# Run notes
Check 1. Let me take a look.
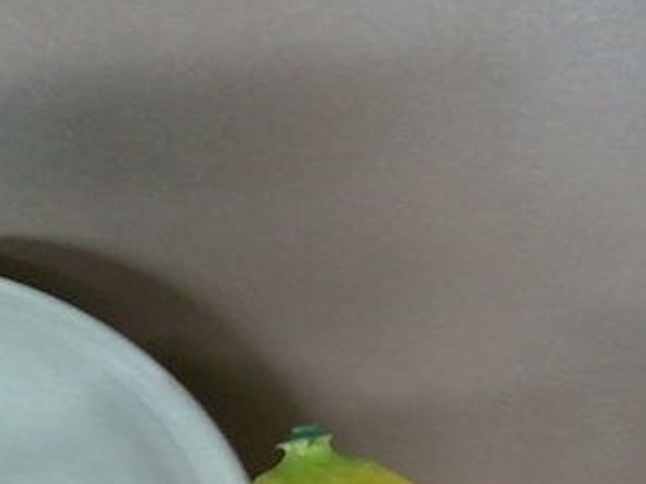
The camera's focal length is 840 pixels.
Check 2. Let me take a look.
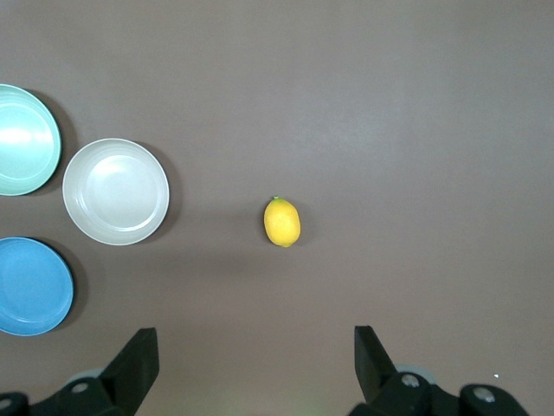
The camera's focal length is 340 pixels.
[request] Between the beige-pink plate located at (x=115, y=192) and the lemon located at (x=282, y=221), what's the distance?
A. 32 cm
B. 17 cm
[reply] A
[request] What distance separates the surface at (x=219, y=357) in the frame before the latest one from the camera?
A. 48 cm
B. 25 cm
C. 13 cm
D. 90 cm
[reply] B
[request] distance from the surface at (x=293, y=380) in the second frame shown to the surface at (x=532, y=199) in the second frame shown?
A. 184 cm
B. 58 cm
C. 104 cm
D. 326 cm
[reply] B
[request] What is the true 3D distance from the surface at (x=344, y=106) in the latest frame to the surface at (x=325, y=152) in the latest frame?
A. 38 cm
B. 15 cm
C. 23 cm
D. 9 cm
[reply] D
